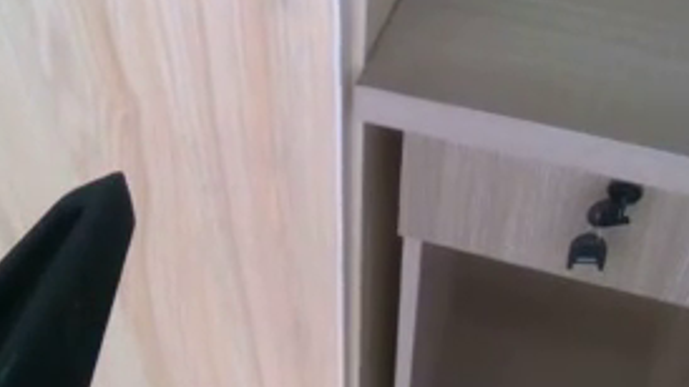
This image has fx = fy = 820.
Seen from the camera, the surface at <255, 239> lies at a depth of 25 inches.
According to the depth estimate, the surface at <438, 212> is 22 inches from the camera.
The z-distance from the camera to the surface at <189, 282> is 28 inches.
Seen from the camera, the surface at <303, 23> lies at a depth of 19 inches.
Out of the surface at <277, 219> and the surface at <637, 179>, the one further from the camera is the surface at <277, 219>.
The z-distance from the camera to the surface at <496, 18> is 22 inches.
